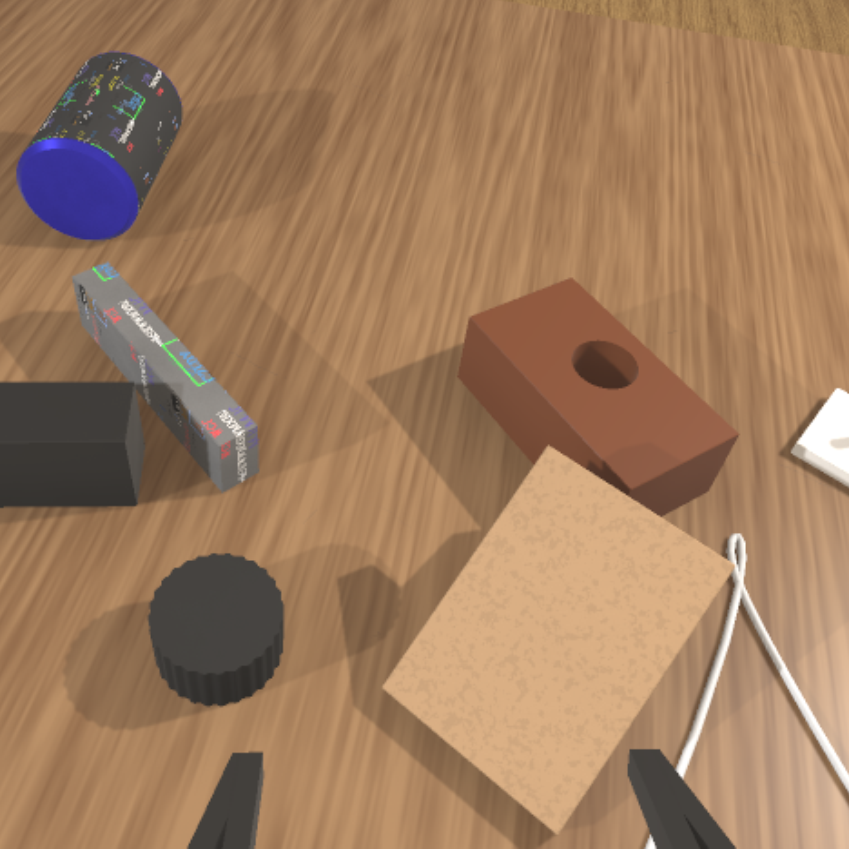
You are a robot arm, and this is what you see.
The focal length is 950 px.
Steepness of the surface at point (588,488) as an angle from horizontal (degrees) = 33
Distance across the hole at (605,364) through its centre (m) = 0.034
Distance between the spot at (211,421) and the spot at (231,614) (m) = 0.097
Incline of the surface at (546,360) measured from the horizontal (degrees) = 0
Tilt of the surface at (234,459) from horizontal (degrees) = 90
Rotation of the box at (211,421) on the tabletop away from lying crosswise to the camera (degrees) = 49
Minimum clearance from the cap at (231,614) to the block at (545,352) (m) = 0.156
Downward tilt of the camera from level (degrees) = 49
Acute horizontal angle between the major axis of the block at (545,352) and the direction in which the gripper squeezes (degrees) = 60
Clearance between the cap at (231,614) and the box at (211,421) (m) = 0.052
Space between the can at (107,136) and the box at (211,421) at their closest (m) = 0.054
